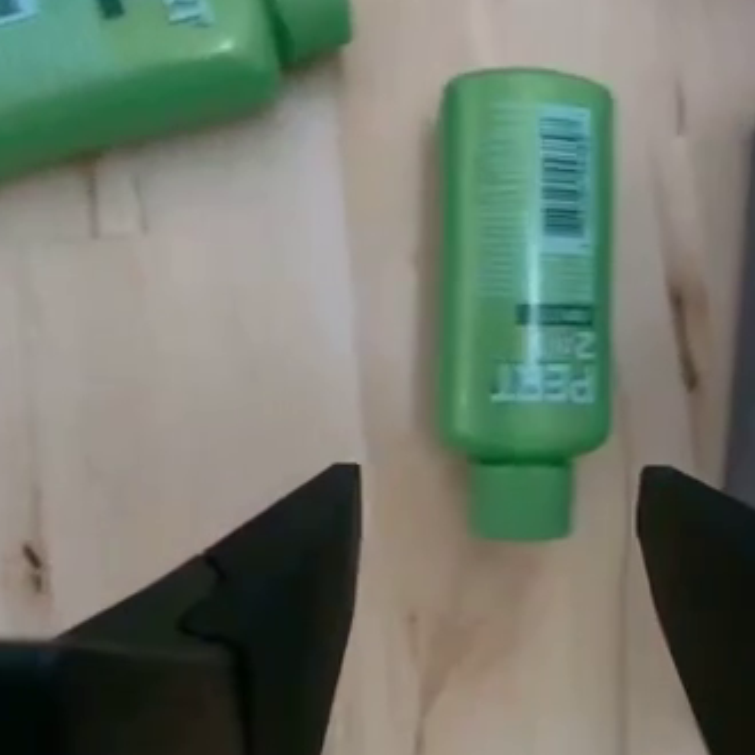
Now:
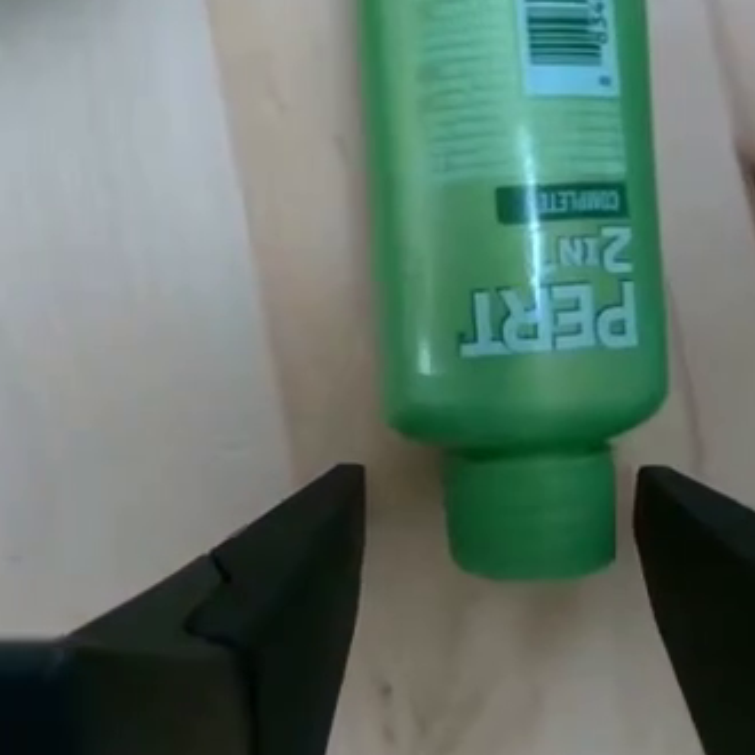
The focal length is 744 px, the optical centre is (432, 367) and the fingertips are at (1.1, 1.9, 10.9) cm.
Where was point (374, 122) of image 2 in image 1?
[444, 255]
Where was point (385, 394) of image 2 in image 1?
[437, 419]
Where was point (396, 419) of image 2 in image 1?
[444, 435]
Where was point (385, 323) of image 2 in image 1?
[441, 376]
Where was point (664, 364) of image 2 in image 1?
[609, 415]
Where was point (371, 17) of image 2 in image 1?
[451, 196]
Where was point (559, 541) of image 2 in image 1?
[535, 518]
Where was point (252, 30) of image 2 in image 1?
[370, 186]
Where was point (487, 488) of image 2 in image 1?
[492, 482]
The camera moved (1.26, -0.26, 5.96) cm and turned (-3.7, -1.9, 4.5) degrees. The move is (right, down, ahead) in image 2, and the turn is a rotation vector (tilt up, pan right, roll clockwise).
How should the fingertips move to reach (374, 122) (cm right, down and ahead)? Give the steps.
Match in image 1: (444, 255)
Lens distortion: small
Without the rotation = (444, 255) rotated by (3.7, 1.9, -4.5) degrees = (458, 204)
Disparity in x = 458 − 374 = 84 px
Pixels from centre = 458 − 432 = 26 px
Depth = (focal length × move right − pixels from centre × move ahead) ÷ disparity = (744 × 1.26 − 26 × 5.96) ÷ 84 = (937.44 − 154.96) ÷ 84 = 782.48 ÷ 84 = 9.3 cm
Right of the camera = (x − centre x) × depth ÷ focal length = (374 − 432) × 9.3 ÷ 744 = -0.7 cm
Down from the camera = (y − centre y) × depth ÷ focal length = (122 − 367) × 9.3 ÷ 744 = -3.1 cm
From the fingertips = (right, down, depth) − fingertips = (-0.7, -3.1, 9.3) − (1.1, 1.9, 10.9) = (-1.8, -5.0, -1.6) cm
Between the fingers? no
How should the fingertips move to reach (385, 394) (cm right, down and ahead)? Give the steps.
Match in image 1: (437, 419)
Lens distortion: small
Without the rotation = (437, 419) rotated by (3.7, 1.9, -4.5) degrees = (464, 369)
Disparity in x = 464 − 385 = 79 px
Pixels from centre = 464 − 432 = 32 px
Depth = (focal length × move right − pixels from centre × move ahead) ÷ disparity = (744 × 1.26 − 32 × 5.96) ÷ 79 = (937.44 − 190.72) ÷ 79 = 746.72 ÷ 79 = 9.5 cm
Right of the camera = (x − centre x) × depth ÷ focal length = (385 − 432) × 9.5 ÷ 744 = -0.6 cm
Down from the camera = (y − centre y) × depth ÷ focal length = (394 − 367) × 9.5 ÷ 744 = 0.3 cm
From the fingertips = (right, down, depth) − fingertips = (-0.6, 0.3, 9.5) − (1.1, 1.9, 10.9) = (-1.7, -1.6, -1.4) cm
Between the fingers? no
